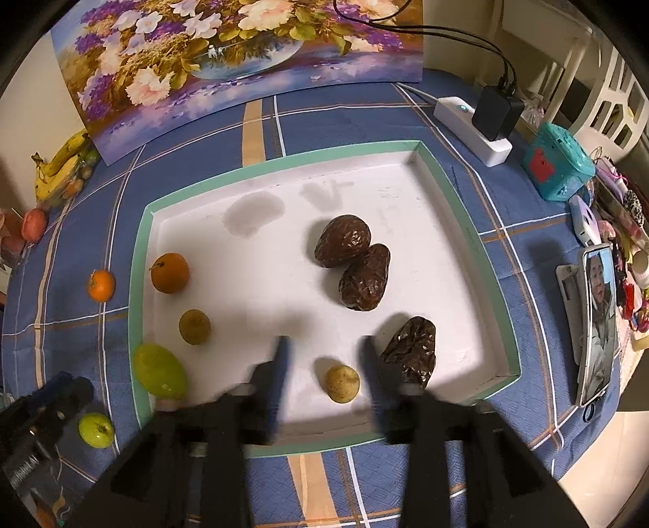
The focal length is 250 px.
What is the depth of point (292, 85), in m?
0.292
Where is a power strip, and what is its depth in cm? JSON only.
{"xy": [454, 112], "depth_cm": 23.4}
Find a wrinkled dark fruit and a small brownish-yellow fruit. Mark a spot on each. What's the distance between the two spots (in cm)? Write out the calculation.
Wrinkled dark fruit: pixel (364, 281), depth ≈ 15.6 cm
Small brownish-yellow fruit: pixel (341, 378), depth ≈ 14.7 cm
Offset across the image ≈ 6.3 cm
Depth offset = 15.6 − 14.7 = 0.9 cm
Distance = √(offset across the image² + depth offset²) = √(6.3² + 0.9²) = 6.4 cm
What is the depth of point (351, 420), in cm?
15.5
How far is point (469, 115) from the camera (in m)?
0.229
